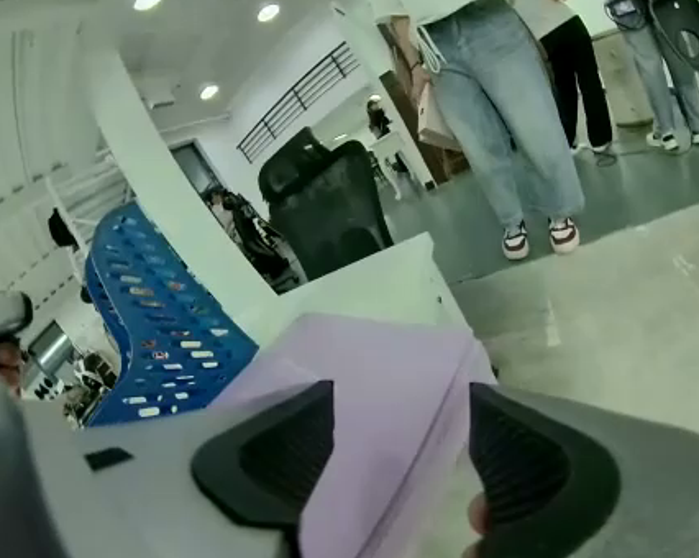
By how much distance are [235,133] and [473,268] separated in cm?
877.2

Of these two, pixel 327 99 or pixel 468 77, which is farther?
pixel 327 99

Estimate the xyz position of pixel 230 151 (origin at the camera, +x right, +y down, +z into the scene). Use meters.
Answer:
(-3.841, -3.887, 7.049)

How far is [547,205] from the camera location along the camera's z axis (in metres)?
0.673

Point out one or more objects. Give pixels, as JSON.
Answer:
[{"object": "folder", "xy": [376, 425]}]

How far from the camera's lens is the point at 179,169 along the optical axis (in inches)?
52.53

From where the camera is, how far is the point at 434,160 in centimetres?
221.3

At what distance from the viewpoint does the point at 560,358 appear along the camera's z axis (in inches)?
20.37

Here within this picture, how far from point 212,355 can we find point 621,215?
1.384 m

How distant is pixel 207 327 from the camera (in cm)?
39.9

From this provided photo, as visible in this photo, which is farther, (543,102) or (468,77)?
(468,77)

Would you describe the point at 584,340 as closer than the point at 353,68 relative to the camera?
Yes

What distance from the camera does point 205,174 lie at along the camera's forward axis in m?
6.904

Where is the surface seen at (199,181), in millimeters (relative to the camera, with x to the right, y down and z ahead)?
(-4623, -2850, 6823)

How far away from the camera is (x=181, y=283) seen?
0.350 m

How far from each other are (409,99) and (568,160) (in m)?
1.969

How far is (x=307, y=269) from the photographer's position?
3.502 ft

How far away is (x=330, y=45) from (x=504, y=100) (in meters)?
6.872
